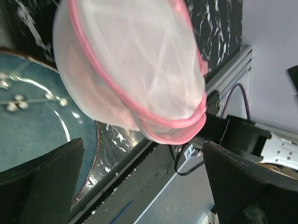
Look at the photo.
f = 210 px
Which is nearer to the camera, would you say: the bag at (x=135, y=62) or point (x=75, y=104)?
The closer one is the bag at (x=135, y=62).

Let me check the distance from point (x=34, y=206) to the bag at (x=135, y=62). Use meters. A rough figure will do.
Somewhere around 0.11 m.

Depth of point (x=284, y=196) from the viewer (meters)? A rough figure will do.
Maybe 0.06 m.

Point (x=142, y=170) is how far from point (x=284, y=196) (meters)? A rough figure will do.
approx 0.35 m

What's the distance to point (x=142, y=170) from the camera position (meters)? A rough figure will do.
It's about 0.40 m away.

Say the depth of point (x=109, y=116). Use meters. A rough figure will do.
Depth: 0.21 m.

